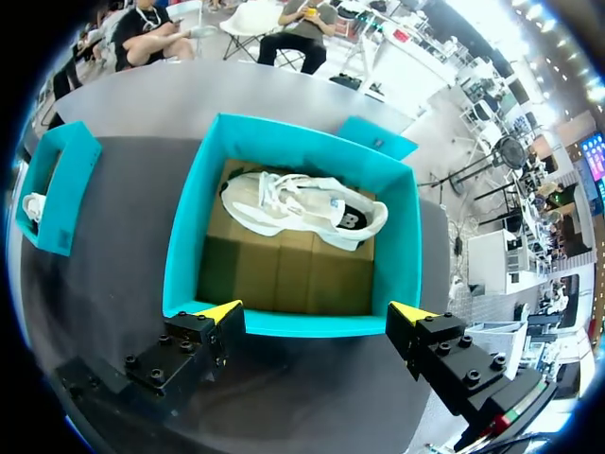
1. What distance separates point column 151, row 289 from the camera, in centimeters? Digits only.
27.2
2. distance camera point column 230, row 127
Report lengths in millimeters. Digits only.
276
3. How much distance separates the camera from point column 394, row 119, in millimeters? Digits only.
835
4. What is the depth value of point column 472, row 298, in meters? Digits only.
1.685
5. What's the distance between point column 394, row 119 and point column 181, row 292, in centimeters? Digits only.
107.3
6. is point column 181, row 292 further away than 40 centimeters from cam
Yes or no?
no
